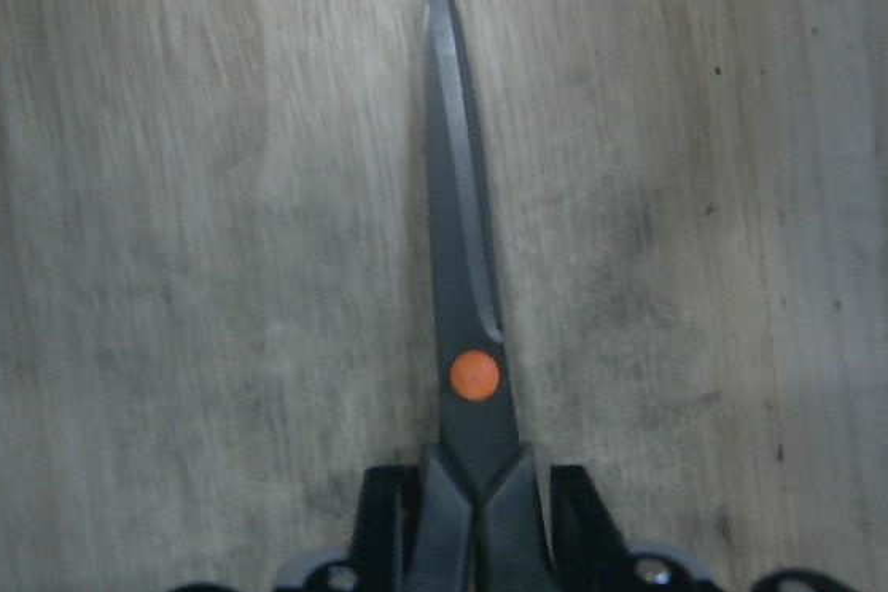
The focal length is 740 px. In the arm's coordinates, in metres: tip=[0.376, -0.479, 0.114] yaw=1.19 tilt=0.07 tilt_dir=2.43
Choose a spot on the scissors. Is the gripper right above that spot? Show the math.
Scissors: at (454, 519)
Spot straight below the gripper: (475, 509)
Error right in the image ≈ -0.005 m
Error up in the image ≈ 0.002 m
Image right, in the arm's axes = (cos(yaw), sin(yaw)) = (cos(1.19), sin(1.19)) = (0.372, 0.928)
Image up, in the arm's axes = (-sin(yaw), cos(yaw)) = (-0.928, 0.372)
Move = error right × image right + error up × image up = -0.005 × (0.372, 0.928) + 0.002 × (-0.928, 0.372) = (-0.004, -0.004) m
New position = tip + move = (0.376, -0.479) + (-0.004, -0.004) = (0.372, -0.483) m
Length of the move = √((-0.004)² + (-0.004)²) = 0.006 m
Lined up (within 0.02 m)? 0.006 < 0.02, so yes
